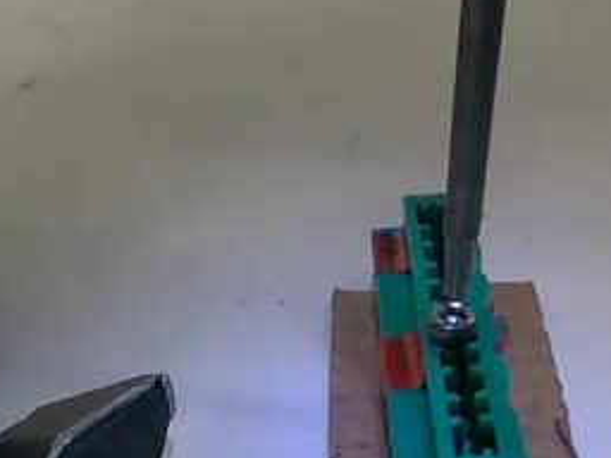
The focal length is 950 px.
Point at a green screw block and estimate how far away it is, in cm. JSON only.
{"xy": [452, 423], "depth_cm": 8.9}
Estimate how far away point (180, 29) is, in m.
0.167
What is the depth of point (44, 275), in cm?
12.4
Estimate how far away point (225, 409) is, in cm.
10.9
